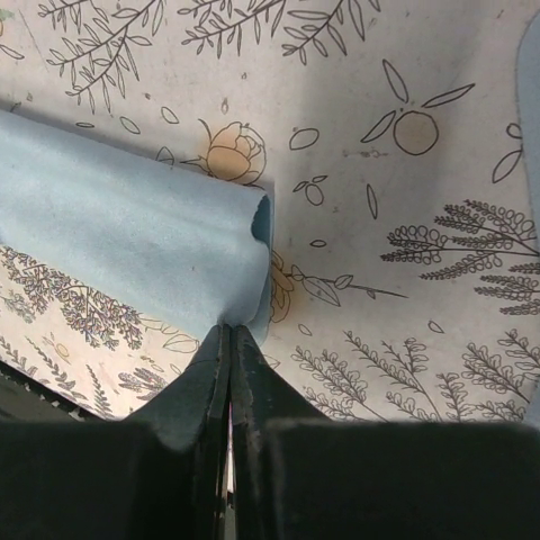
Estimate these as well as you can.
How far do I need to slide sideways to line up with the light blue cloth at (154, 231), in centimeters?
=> 2.4 cm left.
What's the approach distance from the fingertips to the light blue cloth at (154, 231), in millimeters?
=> I'd say 27 mm.
